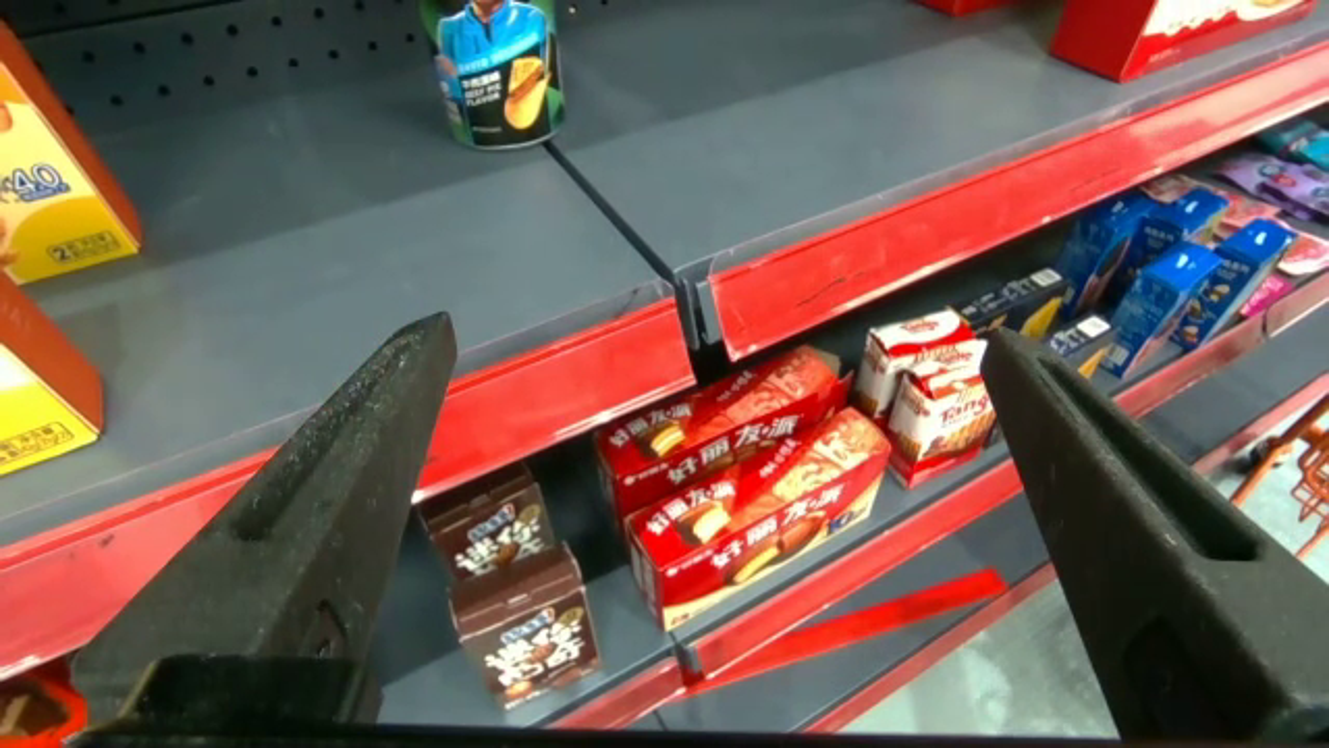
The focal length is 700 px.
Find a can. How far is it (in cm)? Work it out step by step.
Pixel: (495, 40)
Edge pixels: (439, 77), (557, 65)
Size in pixels = √((557 - 439)² + (77 - 65)²) = 119 px
Actual size ≈ 6.1 cm
Depth = focal length × actual size / size in pixels = 700 × 6.1 / 119 = 35.9 cm
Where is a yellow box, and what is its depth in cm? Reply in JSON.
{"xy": [67, 215], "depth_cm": 30.1}
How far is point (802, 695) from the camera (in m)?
0.956
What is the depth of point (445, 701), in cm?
57.6
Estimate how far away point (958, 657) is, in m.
1.086
